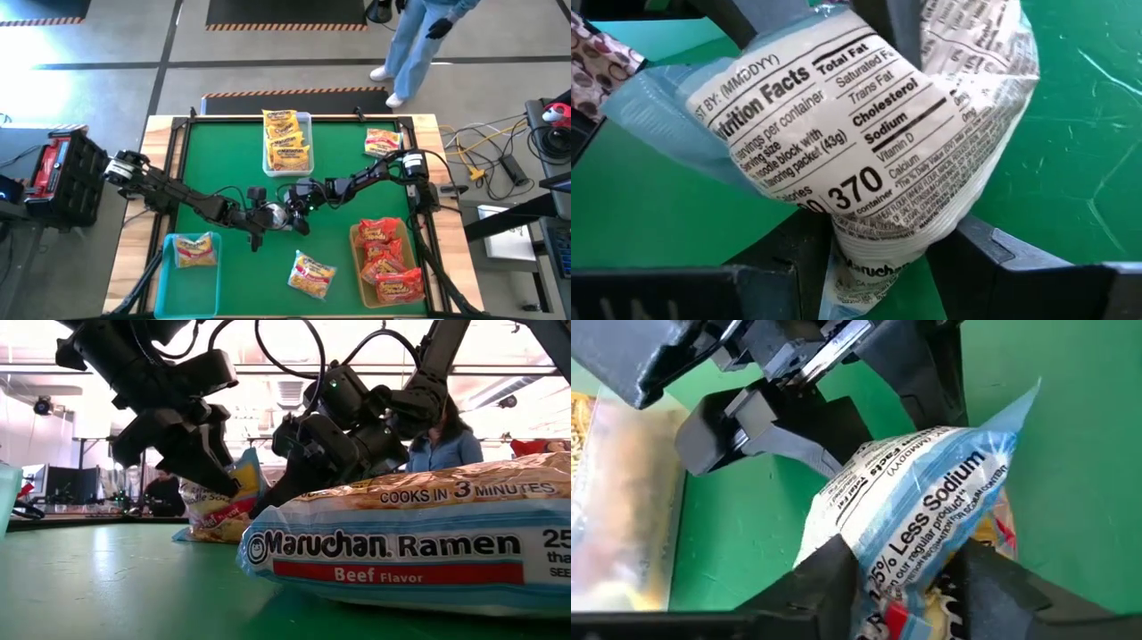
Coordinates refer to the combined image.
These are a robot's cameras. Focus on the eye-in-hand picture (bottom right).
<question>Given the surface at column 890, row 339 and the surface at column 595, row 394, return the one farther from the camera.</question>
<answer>surface at column 595, row 394</answer>
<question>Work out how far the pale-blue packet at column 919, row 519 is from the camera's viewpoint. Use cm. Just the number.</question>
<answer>8.4</answer>
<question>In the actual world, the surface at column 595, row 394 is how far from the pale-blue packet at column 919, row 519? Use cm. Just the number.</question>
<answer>25.5</answer>
